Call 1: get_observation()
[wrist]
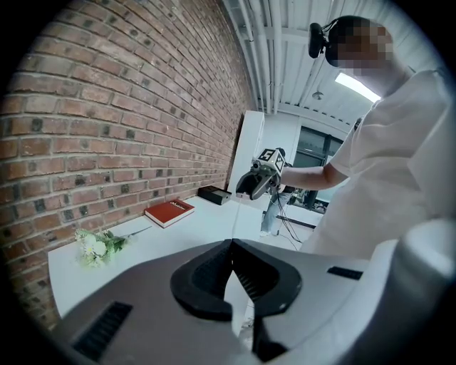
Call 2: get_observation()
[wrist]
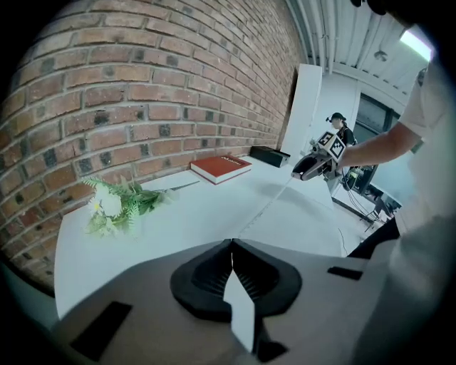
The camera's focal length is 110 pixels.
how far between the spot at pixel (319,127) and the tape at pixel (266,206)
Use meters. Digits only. 2.45
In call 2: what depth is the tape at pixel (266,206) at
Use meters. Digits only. 0.32
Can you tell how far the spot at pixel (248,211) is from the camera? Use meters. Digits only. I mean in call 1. 0.91
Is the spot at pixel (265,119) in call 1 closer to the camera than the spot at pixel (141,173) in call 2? No.
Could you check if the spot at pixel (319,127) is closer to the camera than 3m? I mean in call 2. Yes.
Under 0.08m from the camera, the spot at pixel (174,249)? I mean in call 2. No.
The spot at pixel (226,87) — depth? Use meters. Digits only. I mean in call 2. 0.40
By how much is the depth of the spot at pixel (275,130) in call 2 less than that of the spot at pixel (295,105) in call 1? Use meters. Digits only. 1.05
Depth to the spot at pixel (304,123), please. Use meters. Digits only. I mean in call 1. 2.30
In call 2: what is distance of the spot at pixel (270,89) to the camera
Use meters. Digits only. 0.66
